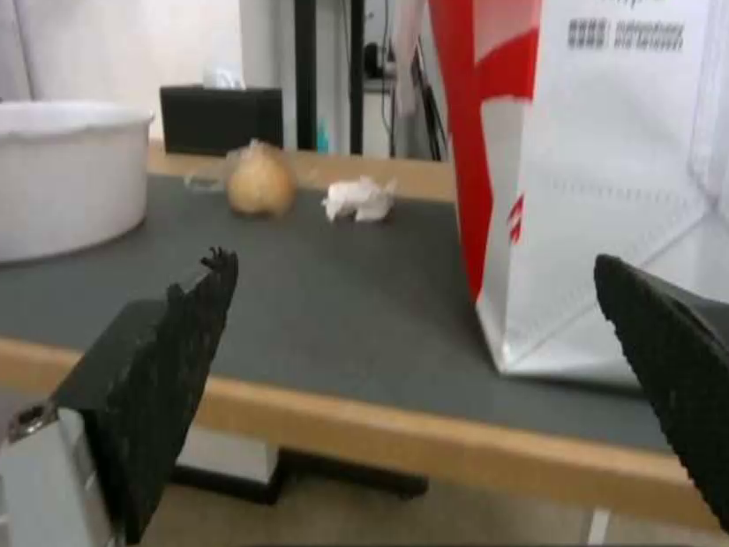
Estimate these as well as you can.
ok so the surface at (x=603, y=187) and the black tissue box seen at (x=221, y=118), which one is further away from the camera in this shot The black tissue box seen at (x=221, y=118)
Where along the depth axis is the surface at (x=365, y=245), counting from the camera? 485 mm
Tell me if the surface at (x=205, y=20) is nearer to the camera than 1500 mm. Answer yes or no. Yes
